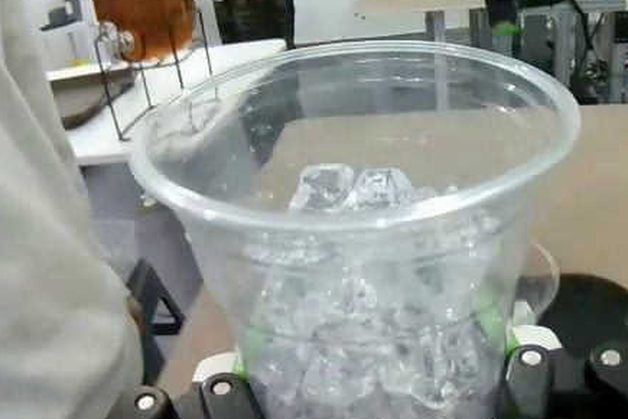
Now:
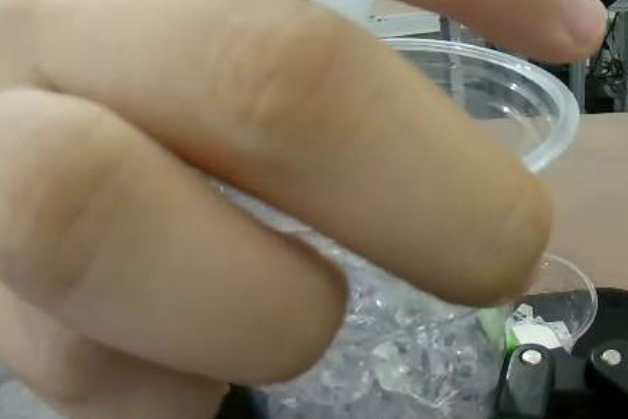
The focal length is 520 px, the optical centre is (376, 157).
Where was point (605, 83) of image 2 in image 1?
[590, 84]
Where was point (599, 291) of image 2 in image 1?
[567, 274]
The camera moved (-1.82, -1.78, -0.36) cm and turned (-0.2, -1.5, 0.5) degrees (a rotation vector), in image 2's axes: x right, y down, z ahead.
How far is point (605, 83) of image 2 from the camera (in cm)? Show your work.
Match in image 1: (590, 84)
Lens distortion: too large to triangulate
Depth by eye: about 242.4 cm
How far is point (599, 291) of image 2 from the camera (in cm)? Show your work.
Match in image 1: (567, 274)
Lens distortion: too large to triangulate
Depth by eye: about 41.9 cm
